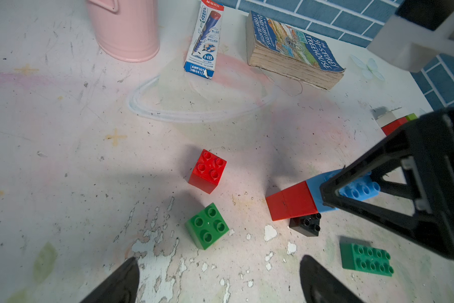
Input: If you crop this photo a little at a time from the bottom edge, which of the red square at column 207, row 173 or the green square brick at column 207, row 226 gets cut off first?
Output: The green square brick
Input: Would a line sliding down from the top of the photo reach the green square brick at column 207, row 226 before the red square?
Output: No
